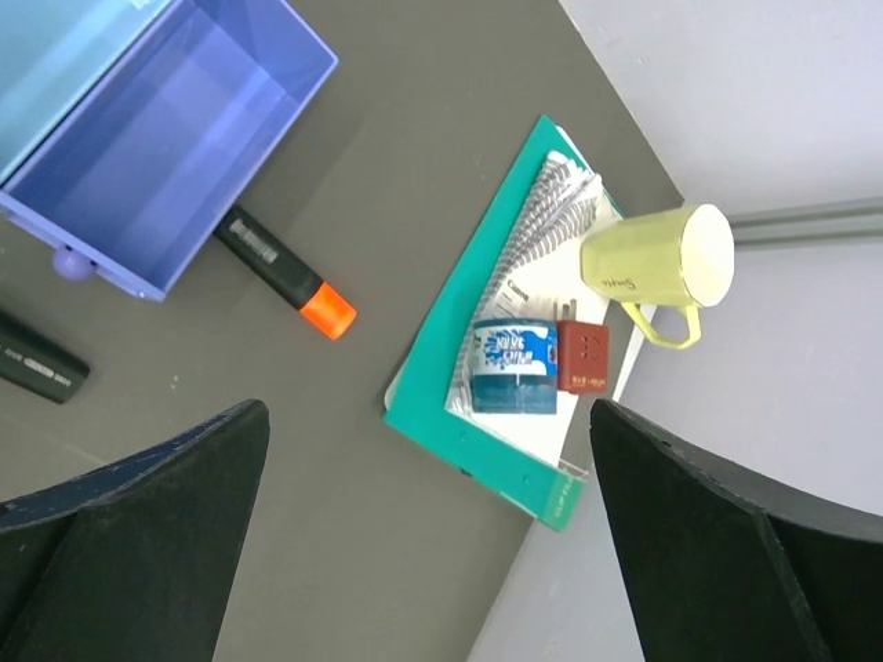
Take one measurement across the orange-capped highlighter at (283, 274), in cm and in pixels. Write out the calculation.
Real span ≈ 2.5 cm
Opposite edges: (273, 287), (298, 258)
Span in pixels = √((298 - 273)² + (287 - 258)²) = 38 px
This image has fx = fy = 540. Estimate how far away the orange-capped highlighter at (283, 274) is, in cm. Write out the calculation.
Distance = focal length × real span / span in pixels = 540 × 2.5 / 38 = 35.5 cm
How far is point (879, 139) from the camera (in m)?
0.466
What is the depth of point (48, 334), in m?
0.291
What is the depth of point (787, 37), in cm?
43.4
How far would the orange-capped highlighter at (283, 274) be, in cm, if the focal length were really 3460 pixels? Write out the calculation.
Distance = focal length × real span / span in pixels = 3460 × 2.5 / 38 = 227.6 cm
